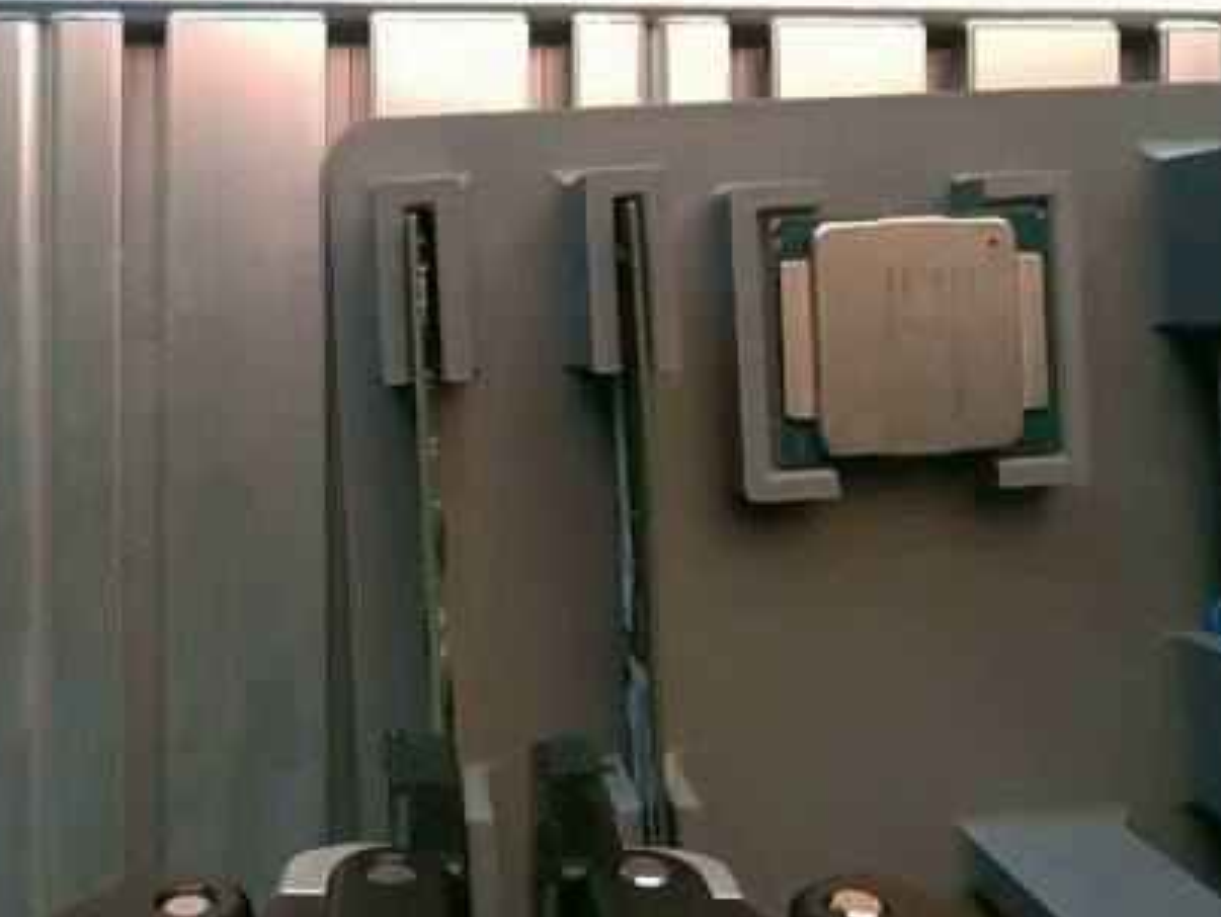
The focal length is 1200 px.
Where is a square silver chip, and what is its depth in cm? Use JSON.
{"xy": [915, 293], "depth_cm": 21.6}
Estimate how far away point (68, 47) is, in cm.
23.7
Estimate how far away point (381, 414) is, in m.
0.230
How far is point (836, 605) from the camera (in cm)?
22.9
